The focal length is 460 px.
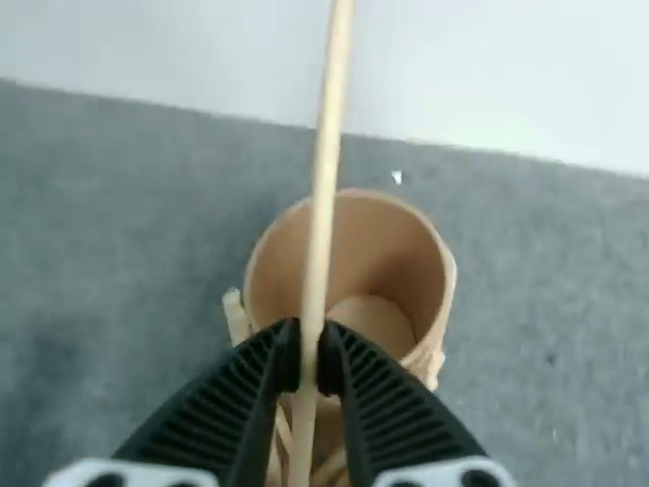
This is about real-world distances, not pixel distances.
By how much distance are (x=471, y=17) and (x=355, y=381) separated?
0.317 meters

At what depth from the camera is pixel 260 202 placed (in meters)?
0.419

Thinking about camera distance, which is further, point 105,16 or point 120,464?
point 105,16

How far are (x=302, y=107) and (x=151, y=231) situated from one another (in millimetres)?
189

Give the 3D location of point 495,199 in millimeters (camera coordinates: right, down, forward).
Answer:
(135, -38, 386)

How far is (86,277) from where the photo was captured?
401mm

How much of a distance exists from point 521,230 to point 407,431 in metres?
0.316

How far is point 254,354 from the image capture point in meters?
0.110

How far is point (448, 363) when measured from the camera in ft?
1.055

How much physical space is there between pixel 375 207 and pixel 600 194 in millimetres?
280

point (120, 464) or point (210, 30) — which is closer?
point (120, 464)

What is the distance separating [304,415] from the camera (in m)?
0.132

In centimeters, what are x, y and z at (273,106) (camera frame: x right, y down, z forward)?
(-6.3, -14.2, 46.9)

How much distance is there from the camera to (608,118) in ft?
1.186

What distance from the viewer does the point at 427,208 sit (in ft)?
1.280

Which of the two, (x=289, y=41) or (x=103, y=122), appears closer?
(x=289, y=41)

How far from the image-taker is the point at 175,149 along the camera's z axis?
47.1 centimetres

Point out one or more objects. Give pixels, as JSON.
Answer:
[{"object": "paper cup", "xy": [350, 275]}]
